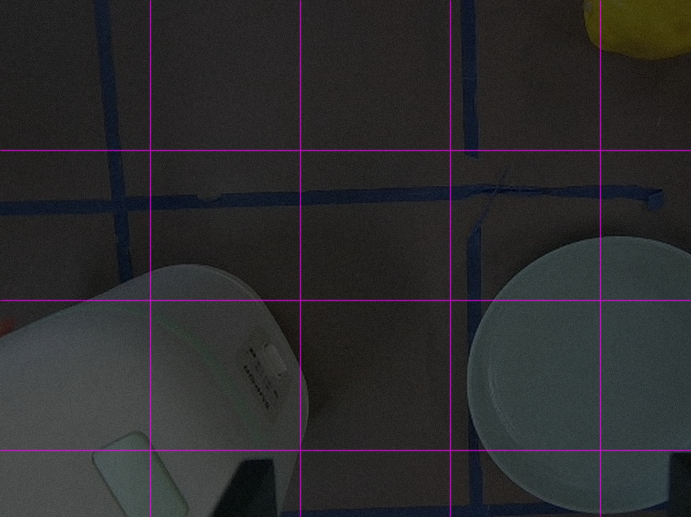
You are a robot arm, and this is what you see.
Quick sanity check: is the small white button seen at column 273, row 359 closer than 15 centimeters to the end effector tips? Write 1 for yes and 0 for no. 0
